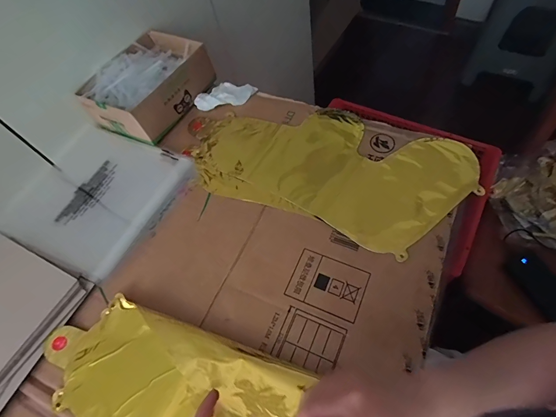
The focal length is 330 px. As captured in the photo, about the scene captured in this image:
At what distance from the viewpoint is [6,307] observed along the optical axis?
1.645ft

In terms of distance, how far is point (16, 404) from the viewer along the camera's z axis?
1.277 feet

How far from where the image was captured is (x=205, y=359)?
1.163ft

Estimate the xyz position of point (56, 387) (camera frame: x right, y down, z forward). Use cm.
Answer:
(-24.5, 19.9, 39.0)

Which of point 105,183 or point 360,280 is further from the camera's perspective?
point 105,183

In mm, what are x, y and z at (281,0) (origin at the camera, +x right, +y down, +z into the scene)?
(18, -775, 1232)

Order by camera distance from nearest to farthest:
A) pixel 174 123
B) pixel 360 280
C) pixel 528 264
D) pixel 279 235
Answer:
pixel 360 280 < pixel 279 235 < pixel 174 123 < pixel 528 264

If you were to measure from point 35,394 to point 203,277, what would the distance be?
0.707 ft

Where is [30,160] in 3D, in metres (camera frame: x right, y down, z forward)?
(-0.429, -0.083, 0.619)

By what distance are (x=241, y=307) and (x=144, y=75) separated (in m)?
0.40

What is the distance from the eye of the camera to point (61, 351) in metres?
0.41

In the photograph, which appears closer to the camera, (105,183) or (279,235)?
(279,235)

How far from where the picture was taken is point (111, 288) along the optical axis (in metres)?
0.44

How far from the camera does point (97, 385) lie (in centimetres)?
38.4

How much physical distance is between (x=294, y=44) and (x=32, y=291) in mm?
1213

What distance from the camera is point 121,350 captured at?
39.7 centimetres

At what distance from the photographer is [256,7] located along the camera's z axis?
128.2 cm

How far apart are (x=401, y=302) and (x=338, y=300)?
74 millimetres

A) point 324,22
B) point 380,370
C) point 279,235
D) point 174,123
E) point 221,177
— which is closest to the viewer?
point 380,370

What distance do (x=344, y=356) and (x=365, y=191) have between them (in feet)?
0.72

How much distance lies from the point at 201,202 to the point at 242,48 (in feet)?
3.81

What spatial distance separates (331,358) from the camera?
36.3 cm

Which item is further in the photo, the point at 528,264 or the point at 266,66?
the point at 266,66
